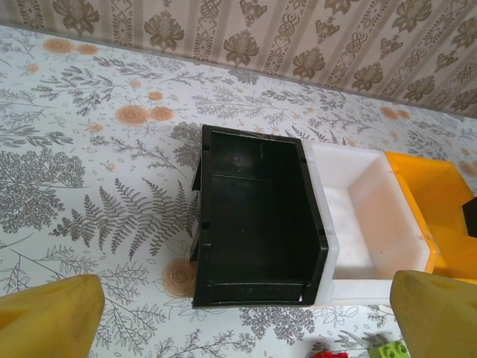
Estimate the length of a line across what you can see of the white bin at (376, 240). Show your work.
Actual size ≈ 18.3 cm
Edges: (361, 149), (374, 303)
Apparent size = sqrt((374 - 361)^2 + (303 - 149)^2) = 155 px
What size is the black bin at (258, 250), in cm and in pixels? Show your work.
Actual size ≈ 17.9 cm
Edges: (259, 134), (259, 304)
Apparent size = 304 - 134 = 170 px
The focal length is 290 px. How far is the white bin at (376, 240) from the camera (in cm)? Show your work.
Depth = focal length * actual size / apparent size = 290 * 18.3 / 155 = 34.2 cm
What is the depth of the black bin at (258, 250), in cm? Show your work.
Depth = focal length * actual size / apparent size = 290 * 17.9 / 170 = 30.5 cm
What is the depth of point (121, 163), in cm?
35.5
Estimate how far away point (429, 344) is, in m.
0.076
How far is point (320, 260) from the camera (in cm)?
27.2
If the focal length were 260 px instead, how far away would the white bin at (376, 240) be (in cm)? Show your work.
Depth = focal length * actual size / apparent size = 260 * 18.3 / 155 = 30.7 cm
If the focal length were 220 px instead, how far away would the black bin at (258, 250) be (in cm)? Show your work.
Depth = focal length * actual size / apparent size = 220 * 17.9 / 170 = 23.2 cm
